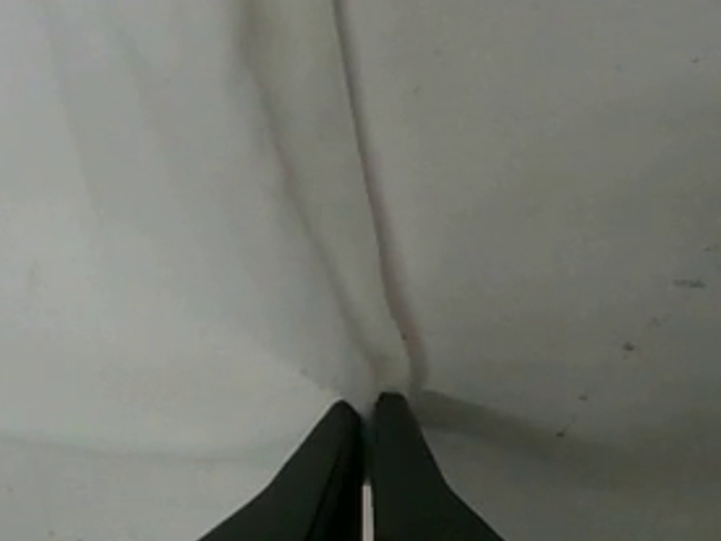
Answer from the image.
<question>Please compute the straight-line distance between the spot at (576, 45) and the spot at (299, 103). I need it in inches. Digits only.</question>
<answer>1.7</answer>
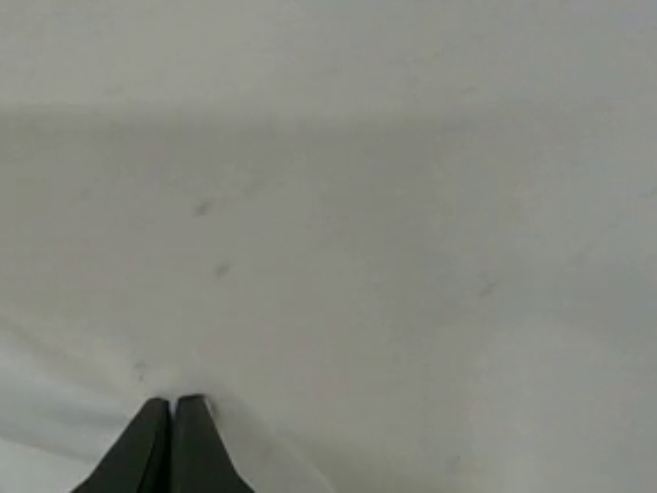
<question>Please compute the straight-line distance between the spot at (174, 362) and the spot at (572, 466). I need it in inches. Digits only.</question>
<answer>6.3</answer>
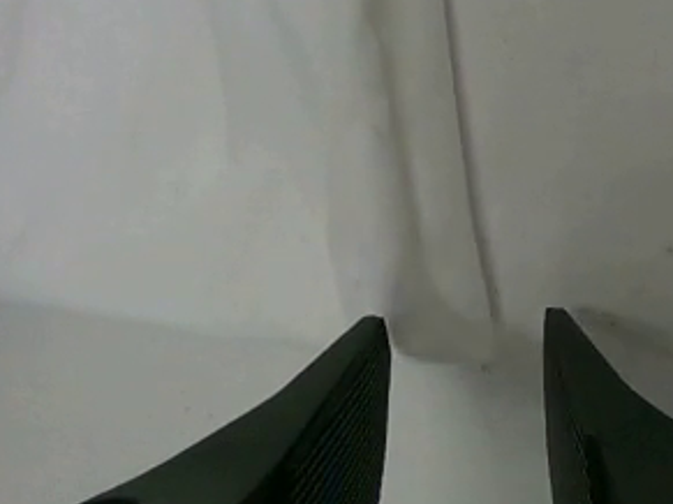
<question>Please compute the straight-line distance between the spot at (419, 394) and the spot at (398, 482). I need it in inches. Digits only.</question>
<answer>0.9</answer>
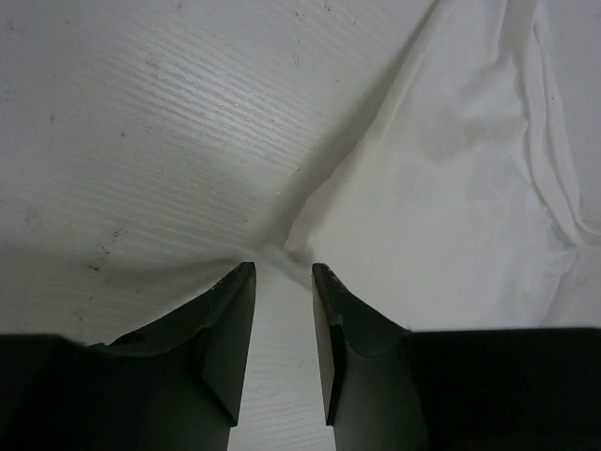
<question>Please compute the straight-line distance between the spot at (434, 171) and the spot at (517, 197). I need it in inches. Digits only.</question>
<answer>4.6</answer>
